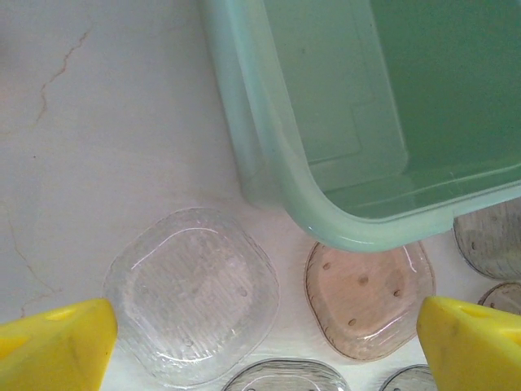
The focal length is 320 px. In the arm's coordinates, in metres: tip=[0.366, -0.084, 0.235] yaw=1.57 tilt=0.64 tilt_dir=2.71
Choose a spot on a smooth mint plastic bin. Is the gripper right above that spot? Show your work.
Smooth mint plastic bin: at (373, 110)
Going straight down, the gripper lands at: (198, 260)
Offset right in the picture ≈ 0.193 m
Offset up in the picture ≈ 0.162 m
Picture right, in the arm's axes = (cos(yaw), sin(yaw)) = (cos(1.57), sin(1.57)) = (0.001, 1.000)
Picture up, in the arm's axes = (-sin(yaw), cos(yaw)) = (-1.000, 0.001)
Move = offset right × picture right + offset up × picture up = 0.193 × (0.001, 1.000) + 0.162 × (-1.000, 0.001) = (-0.162, 0.193) m
New position = tip + move = (0.366, -0.084) + (-0.162, 0.193) = (0.204, 0.109) m
Length of the move = √((-0.162)² + 0.193²) = 0.252 m
Lined up (within 0.02 m)? 0.252 ≥ 0.02, so no
